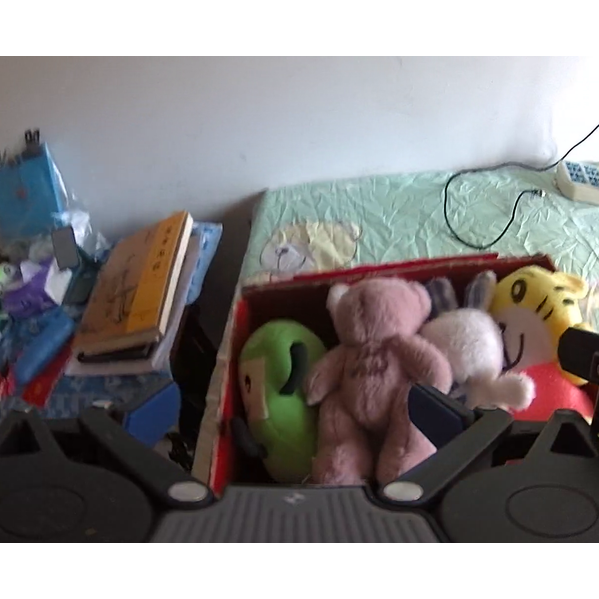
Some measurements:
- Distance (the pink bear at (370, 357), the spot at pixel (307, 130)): 0.480 m
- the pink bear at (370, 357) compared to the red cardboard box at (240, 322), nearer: the pink bear
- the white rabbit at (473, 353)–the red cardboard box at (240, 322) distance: 0.185 m
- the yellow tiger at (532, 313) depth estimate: 0.232 m
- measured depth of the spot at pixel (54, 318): 0.540 m
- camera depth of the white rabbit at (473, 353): 0.218 m
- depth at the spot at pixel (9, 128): 0.543 m
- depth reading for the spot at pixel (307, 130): 0.583 m
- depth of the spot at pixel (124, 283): 0.528 m
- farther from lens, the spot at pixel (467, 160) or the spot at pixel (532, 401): the spot at pixel (467, 160)
